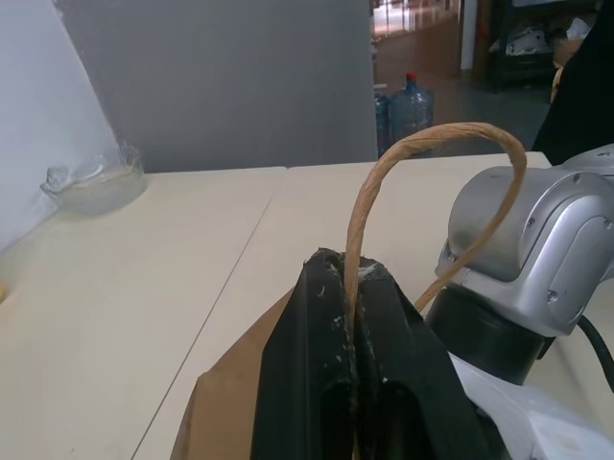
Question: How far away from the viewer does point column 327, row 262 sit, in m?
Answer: Point column 327, row 262 sits about 0.081 m away.

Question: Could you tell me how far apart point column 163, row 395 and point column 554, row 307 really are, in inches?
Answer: Best guess: 11.5 in.

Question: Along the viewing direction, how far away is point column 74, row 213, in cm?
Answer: The camera is 61.2 cm from point column 74, row 213.

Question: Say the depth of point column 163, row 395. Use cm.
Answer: The camera is 31.3 cm from point column 163, row 395.

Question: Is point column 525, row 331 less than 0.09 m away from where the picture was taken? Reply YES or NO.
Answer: NO

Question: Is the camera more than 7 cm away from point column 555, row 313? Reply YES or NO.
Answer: YES

